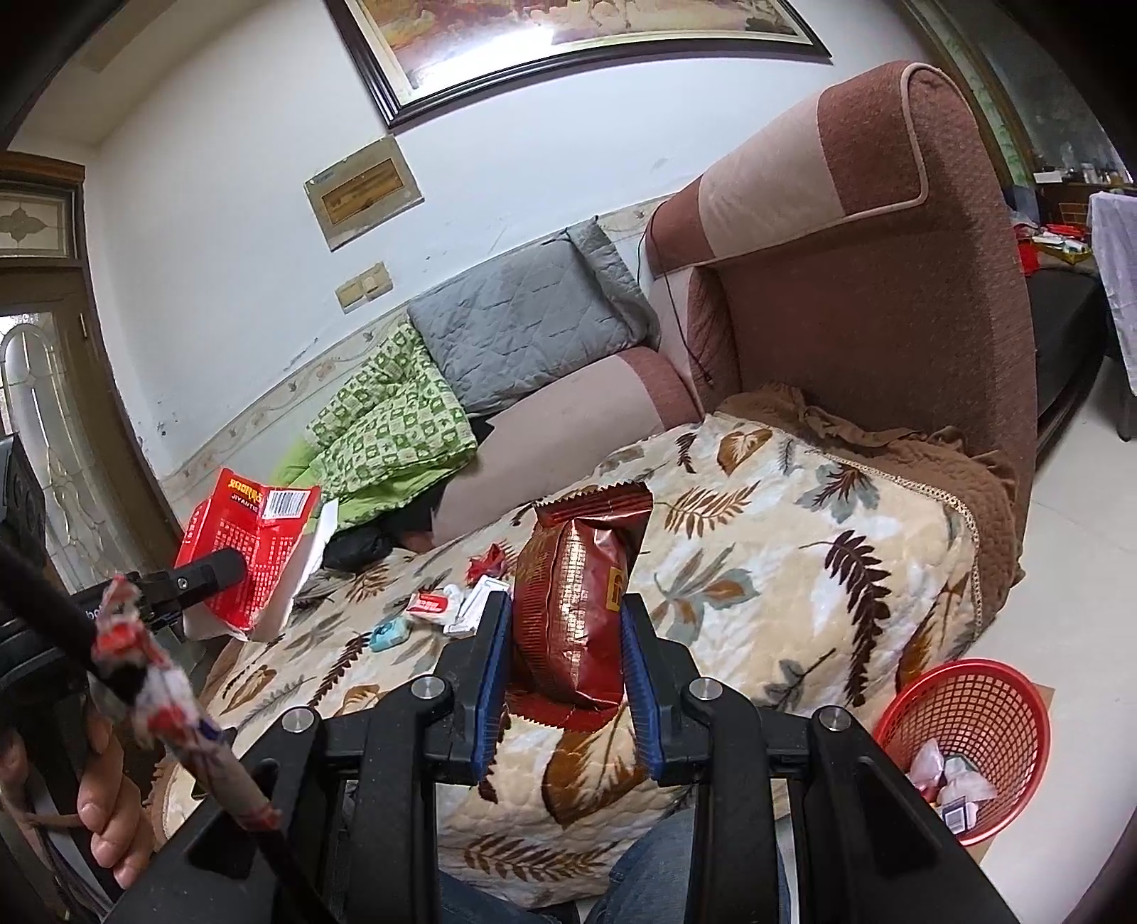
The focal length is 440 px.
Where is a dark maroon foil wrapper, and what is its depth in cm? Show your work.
Pixel: (578, 556)
Edges: (514, 593), (619, 609)
Span in the image = sqrt((619 - 514)^2 + (609 - 593)^2) = 106 px
Actual span: about 2.9 cm
Depth = focal length * actual span / span in the image = 440 * 2.9 / 106 = 12.0 cm
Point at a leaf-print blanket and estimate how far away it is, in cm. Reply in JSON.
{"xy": [811, 582], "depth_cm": 38.5}
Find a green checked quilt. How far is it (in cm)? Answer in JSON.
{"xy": [392, 431], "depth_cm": 98.1}
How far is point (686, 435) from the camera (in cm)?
91.5
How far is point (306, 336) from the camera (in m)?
1.108
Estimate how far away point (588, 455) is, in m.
1.003
